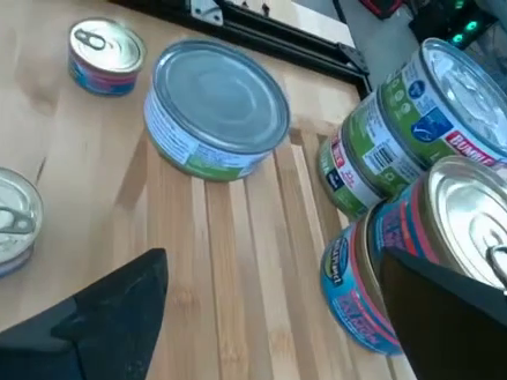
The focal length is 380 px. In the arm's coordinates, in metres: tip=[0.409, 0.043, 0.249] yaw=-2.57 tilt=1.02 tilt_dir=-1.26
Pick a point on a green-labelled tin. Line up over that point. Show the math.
Green-labelled tin: pixel (449, 110)
Spot straight below the gripper: (181, 343)
Offset right in the image ≈ 0.100 m
Offset up in the image ≈ 0.100 m
Image right, in the arm's axes = (cos(yaw), sin(yaw)) = (cos(-2.57), sin(-2.57)) = (-0.841, -0.541)
Image up, in the arm's axes = (-sin(yaw), cos(yaw)) = (0.541, -0.841)
Move = offset right · image right + offset up · image up = 0.100 · (-0.841, -0.541) + 0.100 · (0.541, -0.841) = (-0.030, -0.138) m
Target = tip + move = (0.409, 0.043) + (-0.030, -0.138) = (0.379, -0.095) m
Distance to move = √((-0.030)² + (-0.138)²) = 0.141 m
Lined up before moving (within 0.02 m)? 0.141 ≥ 0.02, so no
